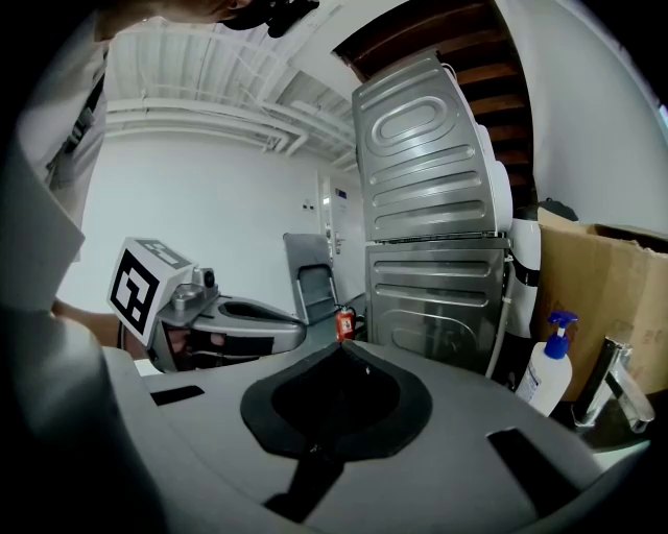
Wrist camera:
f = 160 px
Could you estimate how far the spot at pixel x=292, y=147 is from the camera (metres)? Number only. 1.7
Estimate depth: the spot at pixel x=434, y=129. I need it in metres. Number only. 0.4
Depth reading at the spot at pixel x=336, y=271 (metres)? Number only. 2.3
